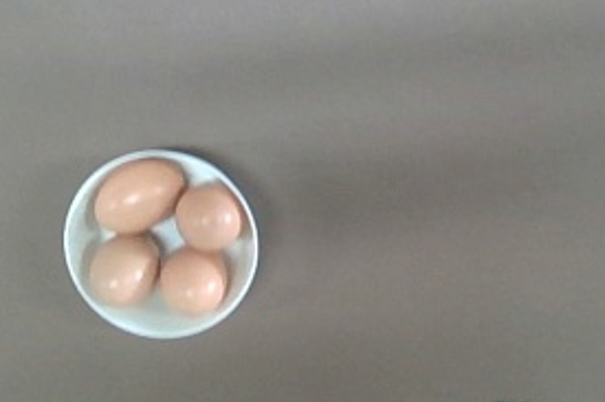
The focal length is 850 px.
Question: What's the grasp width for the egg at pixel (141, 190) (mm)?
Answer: 41mm

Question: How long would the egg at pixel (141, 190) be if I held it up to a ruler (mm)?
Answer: 59mm

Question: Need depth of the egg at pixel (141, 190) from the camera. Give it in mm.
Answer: 521mm

